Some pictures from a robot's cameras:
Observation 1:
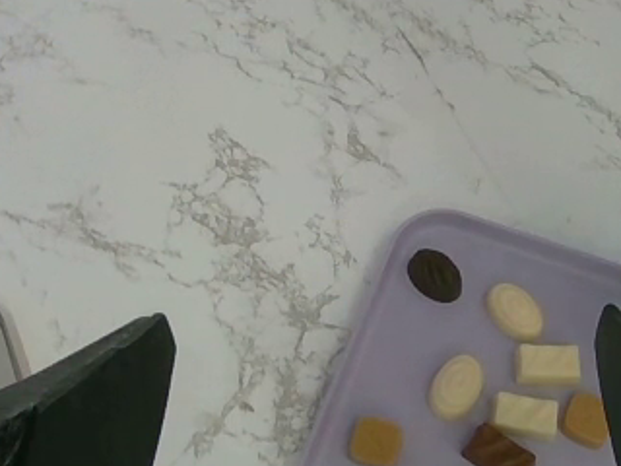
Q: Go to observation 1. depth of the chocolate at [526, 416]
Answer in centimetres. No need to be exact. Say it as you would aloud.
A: Forty centimetres
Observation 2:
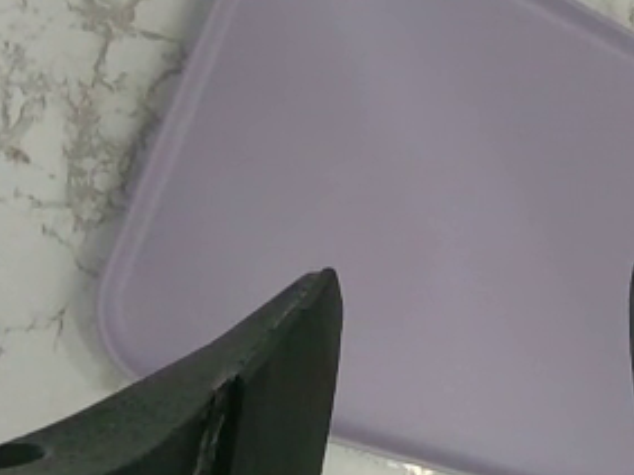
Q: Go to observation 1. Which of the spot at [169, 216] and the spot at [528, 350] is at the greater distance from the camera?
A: The spot at [169, 216]
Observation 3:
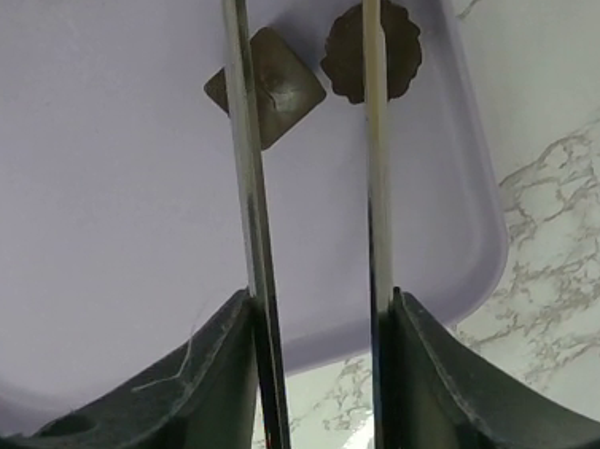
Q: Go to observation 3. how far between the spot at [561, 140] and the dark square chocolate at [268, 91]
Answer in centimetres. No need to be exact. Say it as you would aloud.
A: Eleven centimetres
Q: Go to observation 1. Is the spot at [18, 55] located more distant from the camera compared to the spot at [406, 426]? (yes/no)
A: Yes
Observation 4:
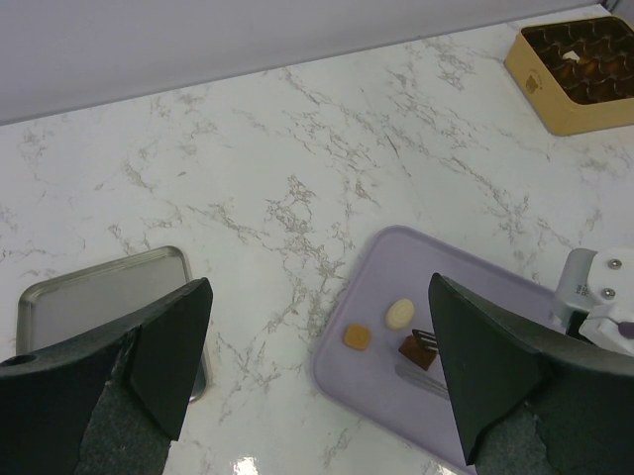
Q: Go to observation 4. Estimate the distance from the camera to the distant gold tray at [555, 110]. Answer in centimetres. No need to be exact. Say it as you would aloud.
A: Fifty-five centimetres
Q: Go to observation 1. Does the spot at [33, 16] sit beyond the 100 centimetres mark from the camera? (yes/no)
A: No
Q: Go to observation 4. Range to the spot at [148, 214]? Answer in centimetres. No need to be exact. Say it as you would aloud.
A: Fifty centimetres
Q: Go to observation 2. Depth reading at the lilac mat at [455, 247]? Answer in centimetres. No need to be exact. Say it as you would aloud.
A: Thirty-nine centimetres
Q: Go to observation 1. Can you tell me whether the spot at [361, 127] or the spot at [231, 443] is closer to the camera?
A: The spot at [231, 443]
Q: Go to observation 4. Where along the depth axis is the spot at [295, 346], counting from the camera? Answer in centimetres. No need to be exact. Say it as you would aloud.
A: Forty-two centimetres
